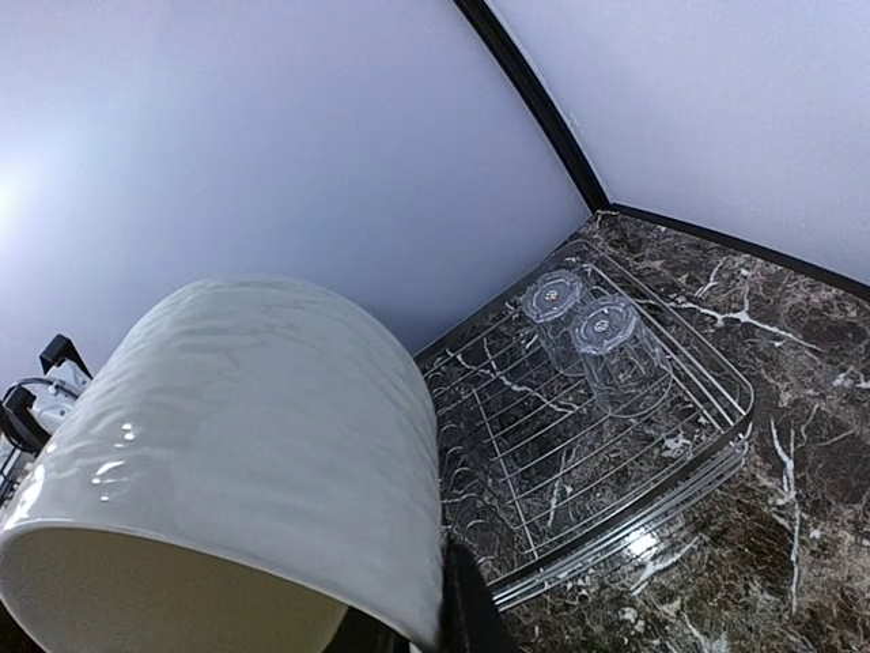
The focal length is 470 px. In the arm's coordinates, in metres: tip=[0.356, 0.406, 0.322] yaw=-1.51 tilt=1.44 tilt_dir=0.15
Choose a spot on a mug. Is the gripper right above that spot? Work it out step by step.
Mug: at (246, 436)
Spot straight below the gripper: (424, 563)
Error right in the picture: about 0.005 m, after correcting for the viewing angle (in raw pixels, the point is left of the landing spot)
Error up in the picture: about -0.003 m
Picture right, in the arm's axes = (cos(yaw), sin(yaw)) = (cos(-1.51), sin(-1.51)) = (0.061, -0.998)
Picture up, in the arm's axes = (-sin(yaw), cos(yaw)) = (0.998, 0.061)
Move = error right * picture right + error up * picture up = 0.005 * (0.061, -0.998) + (-0.003) * (0.998, 0.061) = (-0.003, -0.005) m
Goal = tip + move = (0.356, 0.406) + (-0.003, -0.005) = (0.353, 0.401) m
Length of the move = sqrt((-0.003)^2 + (-0.005)^2) = 0.006 m
Lined up (within 0.02 m)? 0.006 < 0.02, so yes
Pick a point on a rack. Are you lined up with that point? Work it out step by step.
Rack: at (544, 449)
Spot straight below the gripper: (424, 563)
Error right in the picture: about -0.054 m, after correcting for the viewing angle (in raw pixels, the point is right of the landing spot)
Error up in the picture: about 0.270 m
Picture right, in the arm's axes = (cos(yaw), sin(yaw)) = (cos(-1.51), sin(-1.51)) = (0.061, -0.998)
Picture up, in the arm's axes = (-sin(yaw), cos(yaw)) = (0.998, 0.061)
Move = error right * picture right + error up * picture up = -0.054 * (0.061, -0.998) + 0.270 * (0.998, 0.061) = (0.266, 0.070) m
Goal = tip + move = (0.356, 0.406) + (0.266, 0.070) = (0.622, 0.476) m
Length of the move = sqrt(0.266^2 + 0.070^2) = 0.275 m
Lined up (within 0.02 m)? 0.275 >= 0.02, so no
